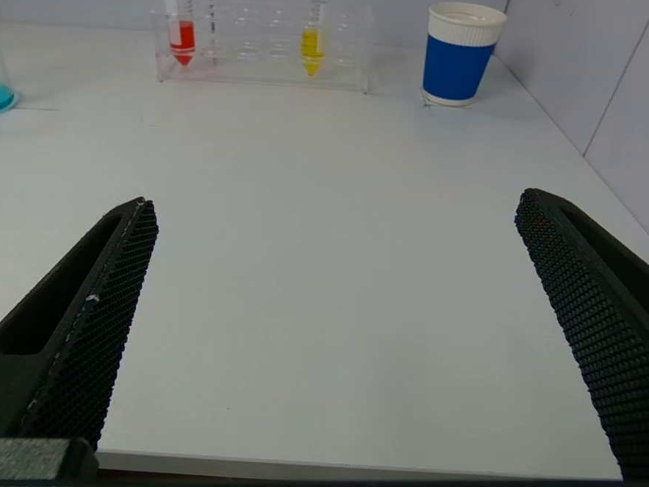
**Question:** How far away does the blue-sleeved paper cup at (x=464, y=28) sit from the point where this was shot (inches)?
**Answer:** 18.1

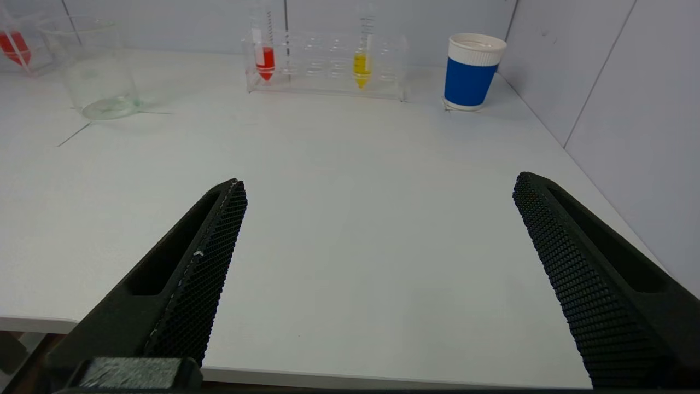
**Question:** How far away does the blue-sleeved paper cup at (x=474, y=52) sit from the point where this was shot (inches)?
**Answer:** 18.0

